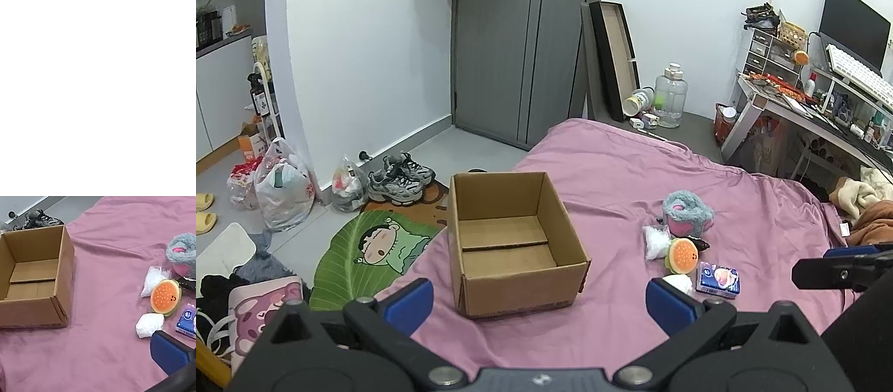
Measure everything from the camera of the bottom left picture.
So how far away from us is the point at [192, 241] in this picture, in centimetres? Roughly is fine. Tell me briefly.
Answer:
Measured from the camera, the point at [192, 241] is 45 cm away.
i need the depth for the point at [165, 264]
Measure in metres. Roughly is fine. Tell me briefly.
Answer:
From the viewpoint of this photo, the point at [165, 264] is 0.52 m away.
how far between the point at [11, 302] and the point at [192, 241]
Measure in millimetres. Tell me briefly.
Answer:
The point at [11, 302] and the point at [192, 241] are 347 mm apart.
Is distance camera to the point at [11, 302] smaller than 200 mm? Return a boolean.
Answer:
false
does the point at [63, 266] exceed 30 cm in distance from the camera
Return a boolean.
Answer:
true
